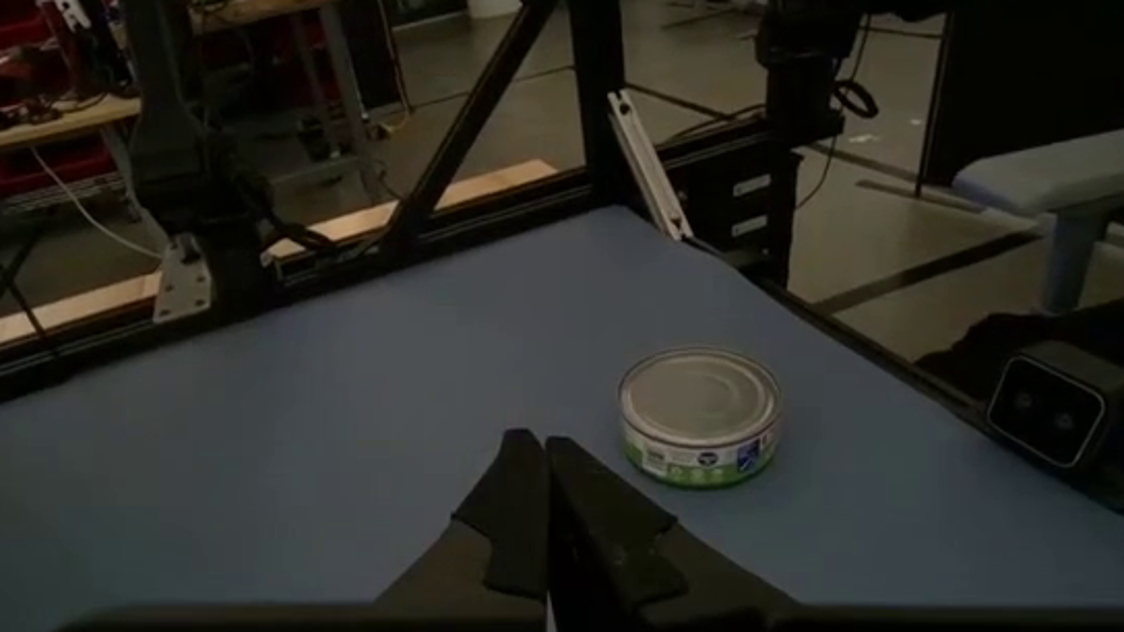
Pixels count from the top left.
The width across the green-sided tin works out to 7.7 centimetres.
The range from the camera to the green-sided tin is 35.9 centimetres.
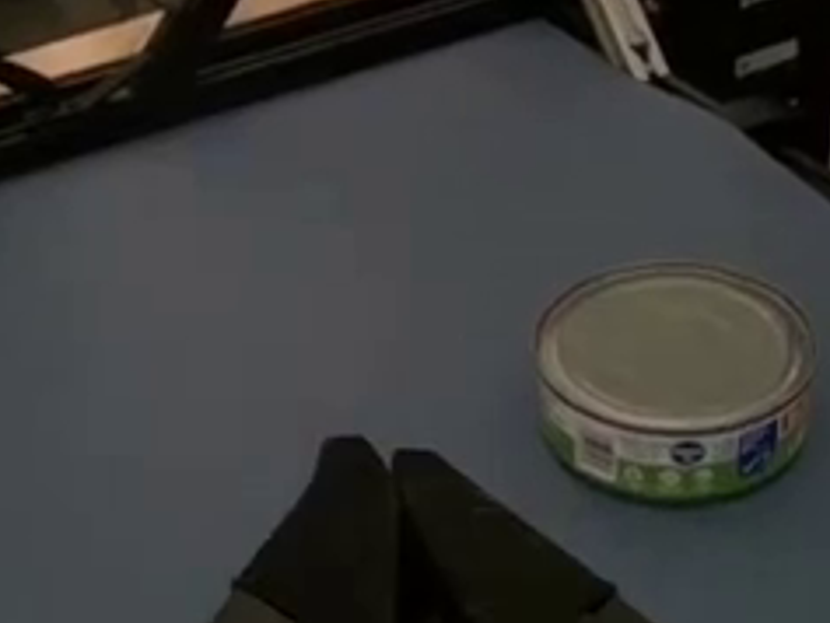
The width across the green-labelled tin near (674, 341) works out to 7.8 centimetres.
The range from the camera to the green-labelled tin near (674, 341) is 35.6 centimetres.
